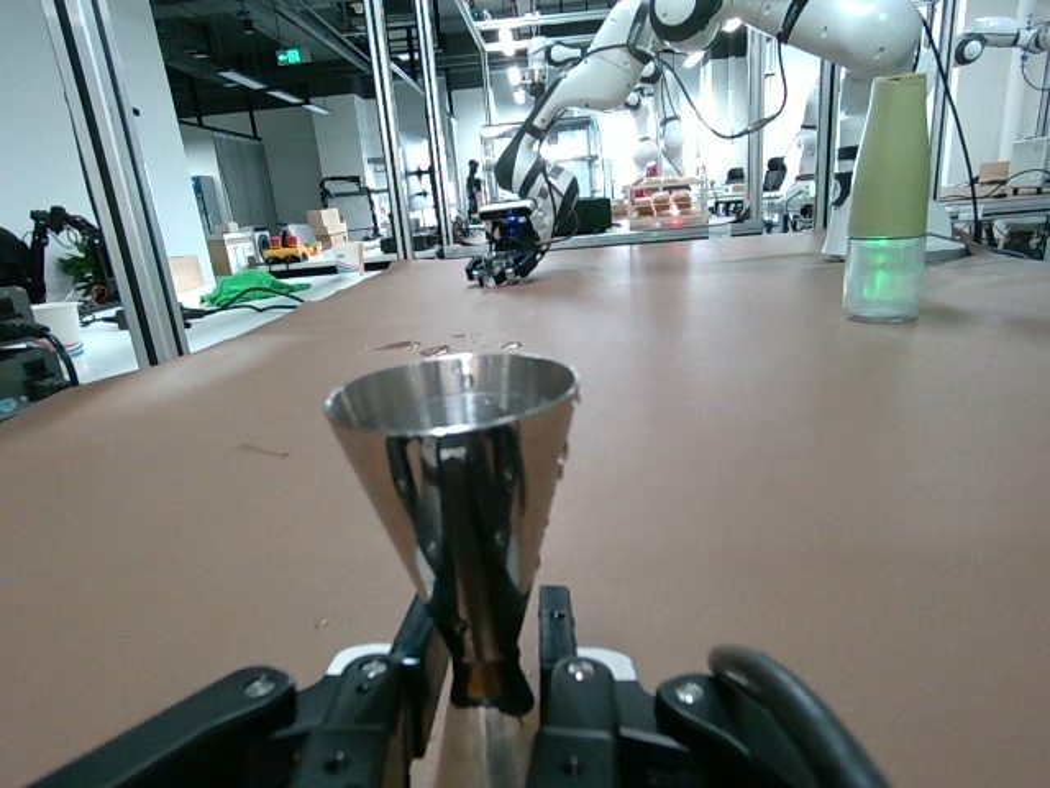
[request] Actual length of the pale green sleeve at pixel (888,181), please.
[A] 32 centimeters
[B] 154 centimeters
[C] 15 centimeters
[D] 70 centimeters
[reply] [C]
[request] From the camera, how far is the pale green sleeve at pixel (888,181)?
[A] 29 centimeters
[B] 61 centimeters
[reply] [B]
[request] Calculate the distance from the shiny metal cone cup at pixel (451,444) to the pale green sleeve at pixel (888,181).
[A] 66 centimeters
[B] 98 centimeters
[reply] [A]
